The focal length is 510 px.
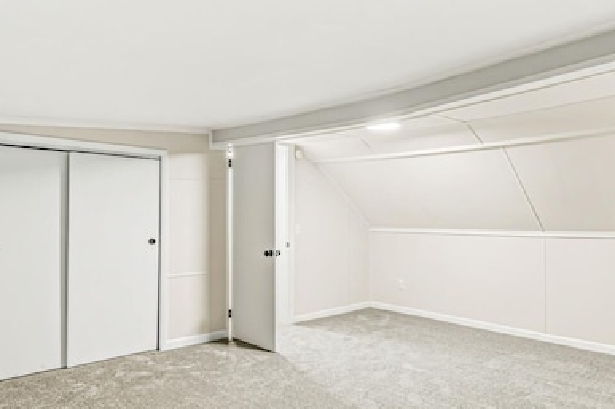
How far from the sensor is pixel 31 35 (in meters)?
2.48

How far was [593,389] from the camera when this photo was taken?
343cm

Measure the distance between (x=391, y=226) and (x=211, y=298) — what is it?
2.42 meters

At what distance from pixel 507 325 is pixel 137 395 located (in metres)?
3.56

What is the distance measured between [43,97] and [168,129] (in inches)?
55.5

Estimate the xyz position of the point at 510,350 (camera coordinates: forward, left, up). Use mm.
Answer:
(4466, -1882, -1358)

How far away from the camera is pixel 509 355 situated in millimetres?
4324

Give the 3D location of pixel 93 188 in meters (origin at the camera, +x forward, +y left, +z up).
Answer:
(4.67, 1.86, 0.13)

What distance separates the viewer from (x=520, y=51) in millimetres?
2614

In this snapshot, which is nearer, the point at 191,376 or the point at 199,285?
the point at 191,376

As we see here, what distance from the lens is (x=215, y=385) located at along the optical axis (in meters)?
3.87

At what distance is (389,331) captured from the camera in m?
5.33

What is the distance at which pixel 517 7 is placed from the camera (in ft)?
6.76

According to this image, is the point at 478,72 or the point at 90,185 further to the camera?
the point at 90,185

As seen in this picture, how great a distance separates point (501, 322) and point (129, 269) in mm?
3741

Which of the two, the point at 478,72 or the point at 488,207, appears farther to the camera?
the point at 488,207

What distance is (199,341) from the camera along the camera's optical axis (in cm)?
518

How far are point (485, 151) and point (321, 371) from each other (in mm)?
2418

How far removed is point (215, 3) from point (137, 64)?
3.34ft

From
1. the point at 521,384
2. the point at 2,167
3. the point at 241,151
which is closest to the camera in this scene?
the point at 521,384

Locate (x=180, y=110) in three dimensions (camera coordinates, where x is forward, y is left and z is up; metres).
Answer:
(4.28, 1.01, 0.76)

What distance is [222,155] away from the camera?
5400 mm

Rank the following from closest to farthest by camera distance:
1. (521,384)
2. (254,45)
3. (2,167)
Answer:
(254,45) < (521,384) < (2,167)
